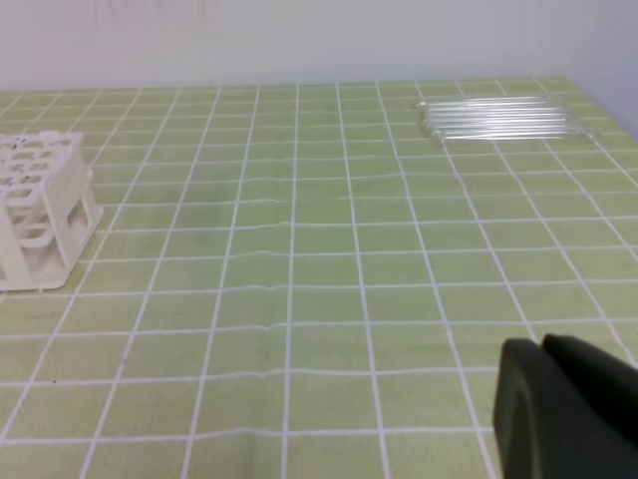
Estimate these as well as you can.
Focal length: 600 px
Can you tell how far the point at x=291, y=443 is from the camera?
29.3 cm
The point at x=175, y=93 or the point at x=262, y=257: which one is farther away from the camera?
The point at x=175, y=93
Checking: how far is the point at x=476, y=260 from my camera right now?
41.6 cm
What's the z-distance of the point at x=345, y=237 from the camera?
44.4 cm
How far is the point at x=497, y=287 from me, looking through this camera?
39.0 cm
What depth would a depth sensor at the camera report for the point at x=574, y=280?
39.5 cm
